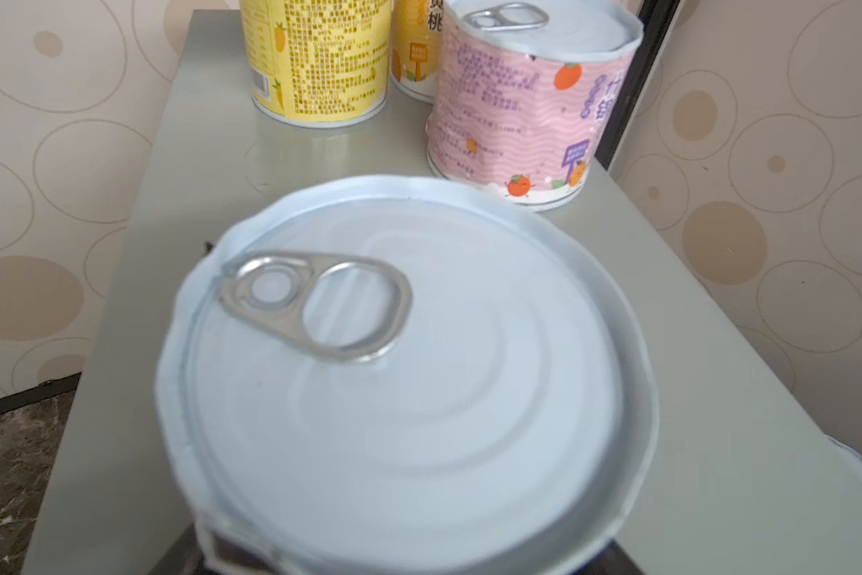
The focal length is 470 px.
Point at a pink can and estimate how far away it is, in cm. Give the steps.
Location: (525, 99)
Opposite edges: (439, 55), (609, 117)
Size in the image = √((609 − 439)² + (117 − 55)²) = 181 px
Physical size ≈ 6.9 cm
Depth = focal length × physical size ÷ size in the image = 470 × 6.9 ÷ 181 = 17.9 cm
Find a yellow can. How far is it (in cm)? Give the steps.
Location: (316, 36)
Opposite edges: (241, 26), (390, 34)
Size in the image = √((390 − 241)² + (34 − 26)²) = 149 px
Physical size ≈ 7.0 cm
Depth = focal length × physical size ÷ size in the image = 470 × 7.0 ÷ 149 = 22.1 cm
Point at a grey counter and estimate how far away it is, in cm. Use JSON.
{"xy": [725, 444], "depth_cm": 13.1}
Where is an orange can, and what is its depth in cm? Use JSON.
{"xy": [418, 13], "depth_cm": 23.4}
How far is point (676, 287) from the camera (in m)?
0.170
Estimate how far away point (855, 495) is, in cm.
12.2
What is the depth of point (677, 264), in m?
0.180
